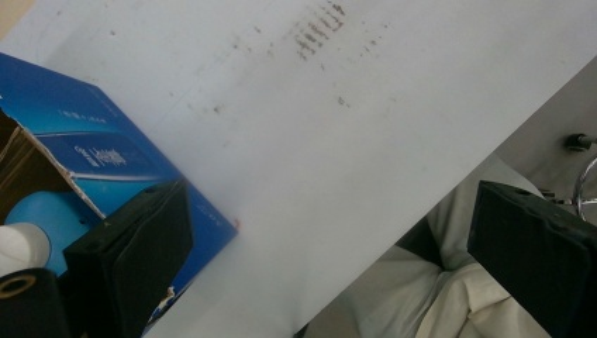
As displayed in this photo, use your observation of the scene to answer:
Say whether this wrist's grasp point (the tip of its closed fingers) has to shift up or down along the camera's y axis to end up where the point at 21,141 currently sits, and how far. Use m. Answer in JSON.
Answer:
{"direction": "up", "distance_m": 0.027}

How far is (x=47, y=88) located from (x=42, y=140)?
8.8 cm

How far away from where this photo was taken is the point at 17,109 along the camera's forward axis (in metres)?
0.208

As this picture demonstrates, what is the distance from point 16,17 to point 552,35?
0.623 metres

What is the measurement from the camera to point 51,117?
0.759 feet

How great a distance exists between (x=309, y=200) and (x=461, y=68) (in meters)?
0.228

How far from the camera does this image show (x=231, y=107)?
357 mm

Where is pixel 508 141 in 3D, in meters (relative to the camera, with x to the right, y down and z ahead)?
(0.658, -0.087, 0.950)

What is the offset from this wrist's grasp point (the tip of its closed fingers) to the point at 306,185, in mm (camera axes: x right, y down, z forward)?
(-1, 11, 244)

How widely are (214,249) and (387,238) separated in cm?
19.5

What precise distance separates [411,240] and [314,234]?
28.1 cm

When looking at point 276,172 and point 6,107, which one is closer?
point 6,107

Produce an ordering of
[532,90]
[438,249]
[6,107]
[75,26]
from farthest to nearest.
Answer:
[438,249] > [75,26] > [532,90] > [6,107]

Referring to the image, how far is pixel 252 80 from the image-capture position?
35.4 centimetres

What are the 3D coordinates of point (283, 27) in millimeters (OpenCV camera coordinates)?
(-17, -163, 350)

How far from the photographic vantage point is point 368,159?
35.3cm

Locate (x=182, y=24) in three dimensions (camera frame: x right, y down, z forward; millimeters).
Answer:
(-136, -169, 356)

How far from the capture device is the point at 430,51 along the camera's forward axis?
1.125 ft

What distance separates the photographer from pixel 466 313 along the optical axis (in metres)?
0.433

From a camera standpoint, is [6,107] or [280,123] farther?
[280,123]

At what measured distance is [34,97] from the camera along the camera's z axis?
0.235 meters

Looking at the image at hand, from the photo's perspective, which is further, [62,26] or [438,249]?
[438,249]

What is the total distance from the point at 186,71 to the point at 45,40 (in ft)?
0.584

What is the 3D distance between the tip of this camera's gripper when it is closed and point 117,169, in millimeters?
212

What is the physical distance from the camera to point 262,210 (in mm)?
362

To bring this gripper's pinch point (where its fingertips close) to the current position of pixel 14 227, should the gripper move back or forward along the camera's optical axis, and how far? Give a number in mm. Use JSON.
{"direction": "forward", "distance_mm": 64}

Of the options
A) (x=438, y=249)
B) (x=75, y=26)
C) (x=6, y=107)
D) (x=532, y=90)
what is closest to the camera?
(x=6, y=107)
